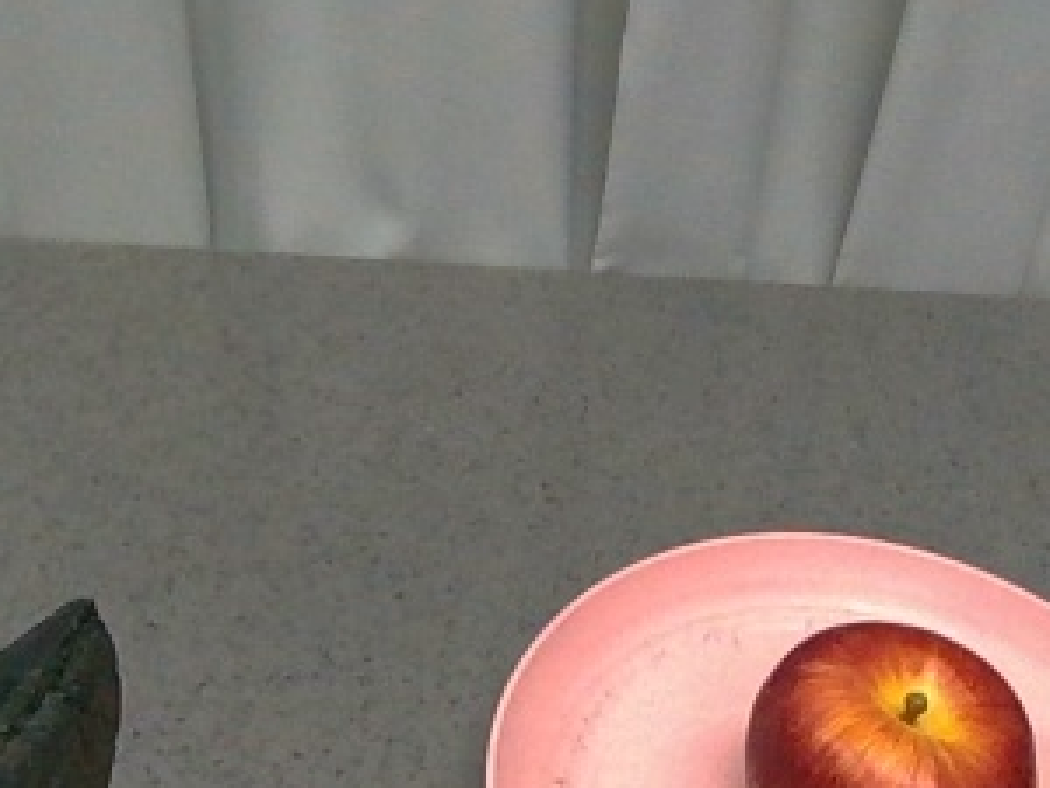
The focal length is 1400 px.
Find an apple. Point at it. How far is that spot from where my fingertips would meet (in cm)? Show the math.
Where the fingertips would meet: pixel (698, 653), depth ≈ 10.2 cm
Apple: pixel (890, 744), depth ≈ 36.9 cm
Forward = object depth - fingertip depth = 36.9 - 10.2 = 26.7 cm
Right of the fingertips ≈ 7.8 cm
Down from the fingertips ≈ 7.3 cm
Distance = sqrt(forward^2 + right^2 + down^2) = sqrt(26.7^2 + 7.8^2 + 7.3^2) = 28.8 cm
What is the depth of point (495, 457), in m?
0.588
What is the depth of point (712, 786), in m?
0.439
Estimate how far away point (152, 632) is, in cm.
49.2
